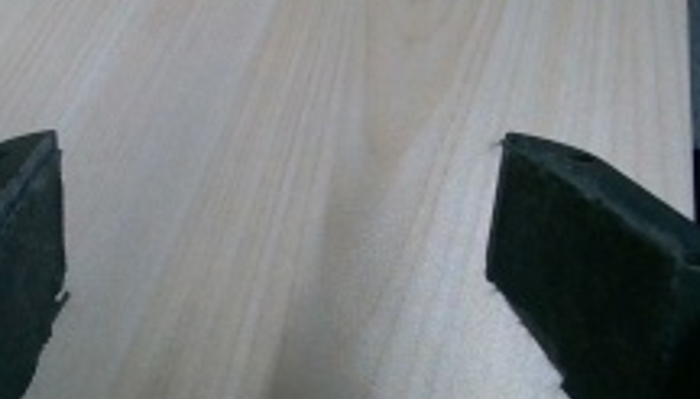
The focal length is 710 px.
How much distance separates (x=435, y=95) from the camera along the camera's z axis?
179 mm

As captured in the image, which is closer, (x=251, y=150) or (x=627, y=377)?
(x=627, y=377)

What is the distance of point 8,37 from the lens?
0.528 ft

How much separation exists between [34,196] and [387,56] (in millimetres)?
116

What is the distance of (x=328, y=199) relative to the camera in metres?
0.159

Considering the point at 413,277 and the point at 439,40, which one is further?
the point at 439,40

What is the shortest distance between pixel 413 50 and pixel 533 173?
0.306 feet

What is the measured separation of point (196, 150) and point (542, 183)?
3.37 inches

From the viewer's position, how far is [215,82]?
0.549 ft

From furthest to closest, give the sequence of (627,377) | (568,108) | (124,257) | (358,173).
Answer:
(568,108) → (358,173) → (124,257) → (627,377)

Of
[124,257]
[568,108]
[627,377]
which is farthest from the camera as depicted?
[568,108]

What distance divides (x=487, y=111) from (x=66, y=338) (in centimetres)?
11.1

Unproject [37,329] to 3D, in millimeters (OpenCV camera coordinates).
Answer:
(-40, 17, 87)

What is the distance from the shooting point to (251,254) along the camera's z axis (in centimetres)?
14.9

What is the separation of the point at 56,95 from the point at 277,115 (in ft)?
0.173

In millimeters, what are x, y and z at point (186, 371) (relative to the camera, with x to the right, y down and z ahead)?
(-32, 33, 135)

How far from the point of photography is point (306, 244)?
0.502 ft

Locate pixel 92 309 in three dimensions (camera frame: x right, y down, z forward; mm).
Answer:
(-51, 22, 136)

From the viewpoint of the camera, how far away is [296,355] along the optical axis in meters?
0.142

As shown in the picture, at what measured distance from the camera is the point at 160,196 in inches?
5.94

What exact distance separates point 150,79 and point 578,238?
4.33 inches

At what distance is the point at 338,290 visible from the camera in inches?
5.90

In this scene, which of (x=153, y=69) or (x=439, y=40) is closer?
(x=153, y=69)
